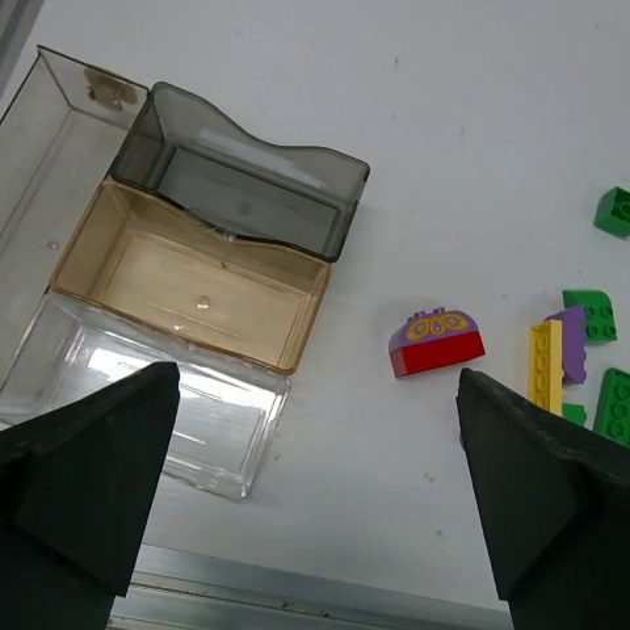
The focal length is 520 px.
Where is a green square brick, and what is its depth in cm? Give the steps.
Position in the image: (596, 305)
Endpoints: (586, 290), (593, 343)
Span in the image = sqrt((593 - 586)^2 + (343 - 290)^2) = 53 px
Physical span: about 4.6 cm
Depth = focal length * physical span / span in the image = 520 * 4.6 / 53 = 45.1 cm
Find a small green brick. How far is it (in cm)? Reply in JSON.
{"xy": [622, 390], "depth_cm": 42.1}
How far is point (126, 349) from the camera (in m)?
0.370
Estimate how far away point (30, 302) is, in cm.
36.5
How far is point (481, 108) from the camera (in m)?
0.466
